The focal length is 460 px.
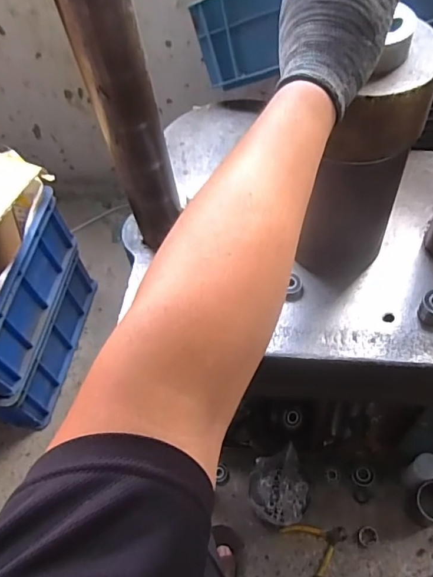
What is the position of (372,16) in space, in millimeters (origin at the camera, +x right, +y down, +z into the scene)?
(117, -193, 349)

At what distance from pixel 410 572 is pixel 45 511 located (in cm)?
80.1

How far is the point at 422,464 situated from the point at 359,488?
14.1cm

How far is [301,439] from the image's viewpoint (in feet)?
2.734

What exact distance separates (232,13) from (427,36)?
1.231 ft

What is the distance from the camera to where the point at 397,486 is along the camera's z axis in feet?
2.666

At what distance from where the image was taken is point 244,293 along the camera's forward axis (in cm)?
26.2

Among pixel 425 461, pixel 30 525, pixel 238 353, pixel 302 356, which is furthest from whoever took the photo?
pixel 425 461

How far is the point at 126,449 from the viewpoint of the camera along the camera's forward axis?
8.46 inches

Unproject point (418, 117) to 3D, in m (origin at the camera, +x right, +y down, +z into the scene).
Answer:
(0.193, -0.155, 0.432)

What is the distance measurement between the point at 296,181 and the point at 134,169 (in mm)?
290

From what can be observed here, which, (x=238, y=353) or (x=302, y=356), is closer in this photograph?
(x=238, y=353)

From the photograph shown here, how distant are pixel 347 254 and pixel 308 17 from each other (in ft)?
0.868

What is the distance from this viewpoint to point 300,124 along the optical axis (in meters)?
0.334

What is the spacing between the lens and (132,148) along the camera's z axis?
1.794ft

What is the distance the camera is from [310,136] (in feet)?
1.109

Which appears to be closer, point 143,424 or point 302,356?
point 143,424

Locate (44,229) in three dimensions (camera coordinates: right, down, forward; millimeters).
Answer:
(-326, -102, 970)

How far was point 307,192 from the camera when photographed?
335mm

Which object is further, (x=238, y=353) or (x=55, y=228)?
(x=55, y=228)

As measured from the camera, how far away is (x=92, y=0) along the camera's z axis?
42.9cm

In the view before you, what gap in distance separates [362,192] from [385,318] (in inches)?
6.58

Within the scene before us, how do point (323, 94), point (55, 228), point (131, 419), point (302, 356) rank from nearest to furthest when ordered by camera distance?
point (131, 419) → point (323, 94) → point (302, 356) → point (55, 228)
